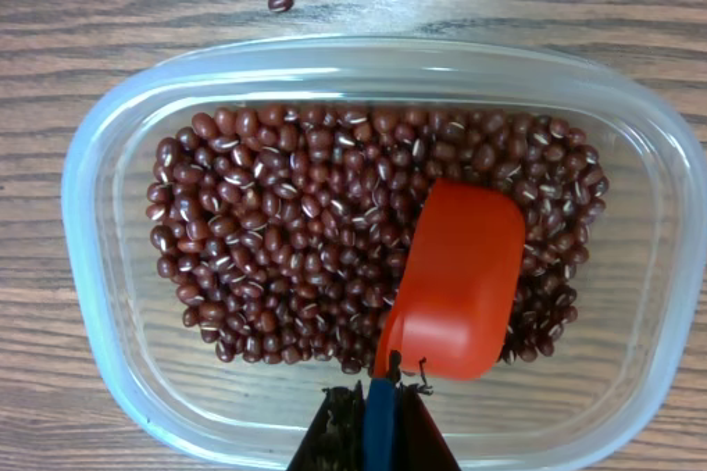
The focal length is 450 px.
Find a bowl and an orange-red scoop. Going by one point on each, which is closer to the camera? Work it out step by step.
Bowl: pixel (535, 421), depth ≈ 21.5 cm
Orange-red scoop: pixel (449, 317), depth ≈ 11.5 cm
Compare the depths: 11.5 < 21.5
Closer to the camera: orange-red scoop
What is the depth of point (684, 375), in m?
0.204
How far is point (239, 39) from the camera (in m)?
0.163
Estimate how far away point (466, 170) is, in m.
0.135
